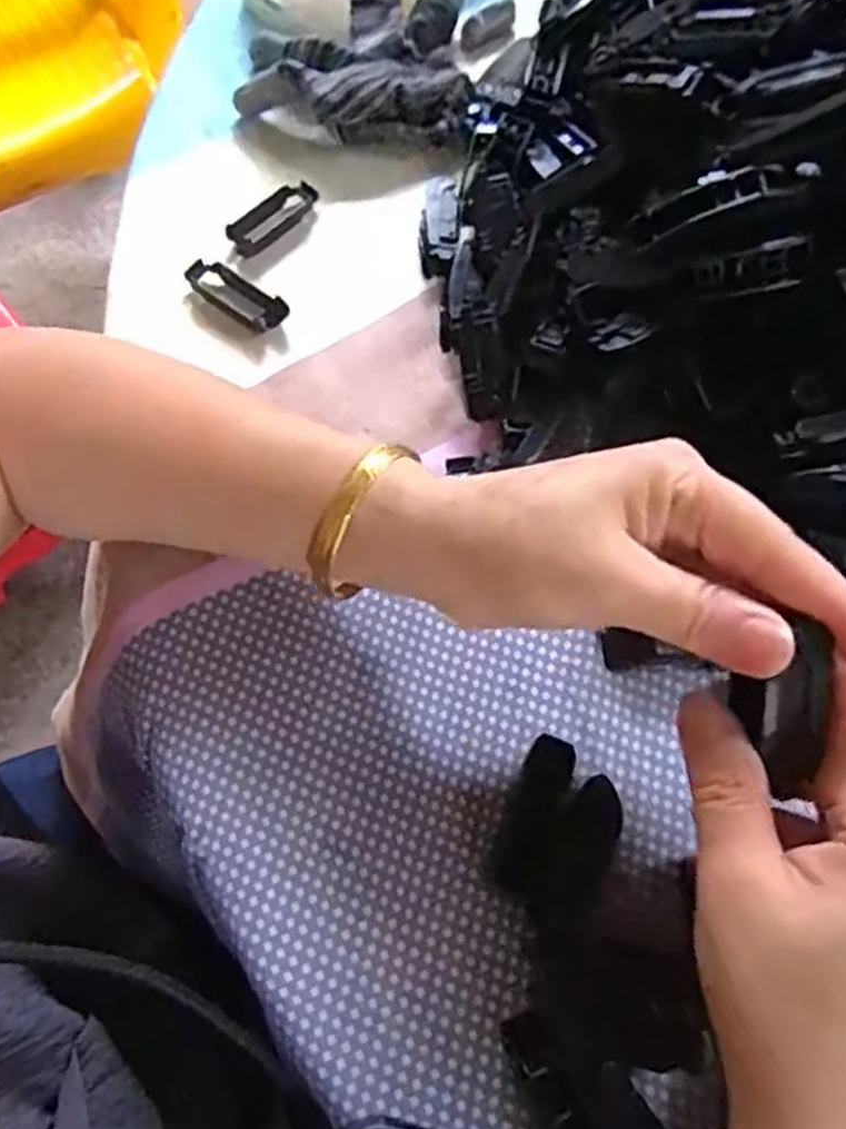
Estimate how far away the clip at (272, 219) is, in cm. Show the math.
Opposite edges: (233, 248), (316, 190)
True size ~ 4.9 cm
Size in pixels = sqrt((316 - 233)**2 + (248 - 190)**2) = 101 px
Focal length ~ 820 px
Distance = focal length * true size / size in pixels = 820 * 4.9 / 101 = 39.8 cm
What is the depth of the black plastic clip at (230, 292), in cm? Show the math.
Opposite edges: (188, 268), (281, 324)
True size ~ 5.1 cm
Size in pixels = sqrt((281 - 188)**2 + (324 - 268)**2) = 109 px
Distance = focal length * true size / size in pixels = 820 * 5.1 / 109 = 38.4 cm
